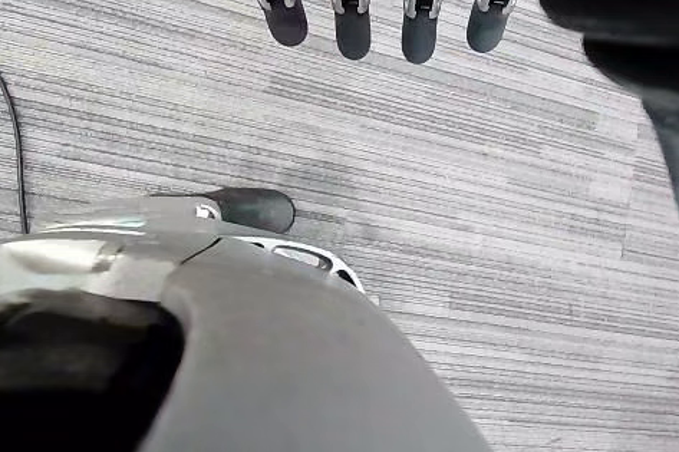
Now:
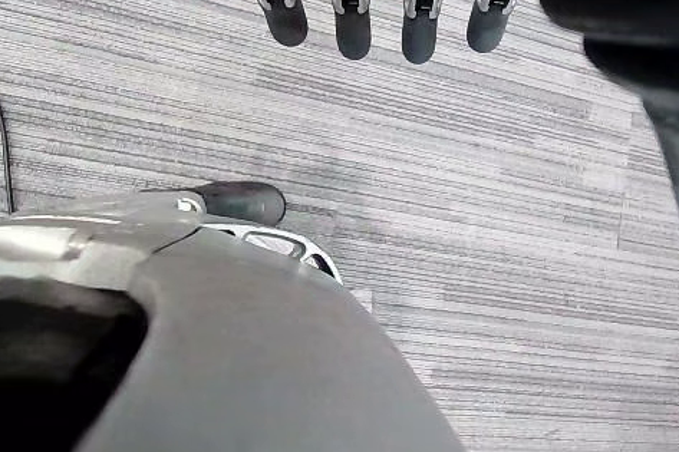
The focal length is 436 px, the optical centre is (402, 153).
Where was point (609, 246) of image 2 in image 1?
[613, 256]
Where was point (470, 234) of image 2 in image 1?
[476, 243]
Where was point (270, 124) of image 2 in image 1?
[281, 131]
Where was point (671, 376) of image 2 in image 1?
[671, 386]
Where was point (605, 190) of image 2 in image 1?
[610, 200]
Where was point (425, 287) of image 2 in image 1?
[431, 295]
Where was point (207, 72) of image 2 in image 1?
[220, 79]
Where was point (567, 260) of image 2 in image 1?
[572, 270]
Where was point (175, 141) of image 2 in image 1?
[188, 147]
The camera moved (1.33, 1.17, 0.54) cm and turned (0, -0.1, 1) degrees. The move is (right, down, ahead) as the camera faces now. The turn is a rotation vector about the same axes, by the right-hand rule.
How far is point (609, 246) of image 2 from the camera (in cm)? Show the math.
In image 1: (613, 256)
Lens distortion: small
Without the rotation = (613, 256) rotated by (0, 0.1, -1) degrees = (616, 252)
Parallax in x = 616 - 609 = 7 px, too small to triangulate
Depth ≈ 70.1 cm
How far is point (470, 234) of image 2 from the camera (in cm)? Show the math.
In image 1: (476, 243)
Lens distortion: small
Without the rotation = (476, 243) rotated by (0, 0.1, -1) degrees = (478, 242)
Parallax in x = 478 - 470 = 8 px, too small to triangulate
Depth ≈ 63.6 cm
